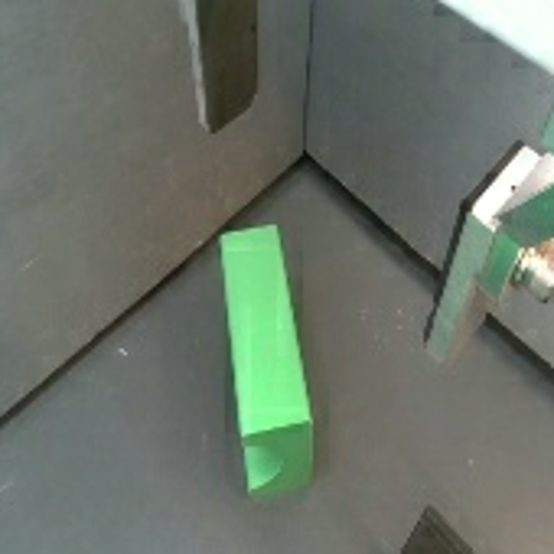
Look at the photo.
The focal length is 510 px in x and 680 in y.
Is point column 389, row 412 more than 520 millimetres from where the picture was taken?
no
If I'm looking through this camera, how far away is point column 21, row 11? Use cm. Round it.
Estimated at 31 centimetres.
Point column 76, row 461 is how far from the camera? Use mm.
Depth: 300 millimetres.
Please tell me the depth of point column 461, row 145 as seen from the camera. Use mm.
That's 344 millimetres.
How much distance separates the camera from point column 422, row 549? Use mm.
Roughly 242 millimetres from the viewpoint.
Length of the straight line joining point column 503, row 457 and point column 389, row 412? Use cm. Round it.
Approximately 7 centimetres.
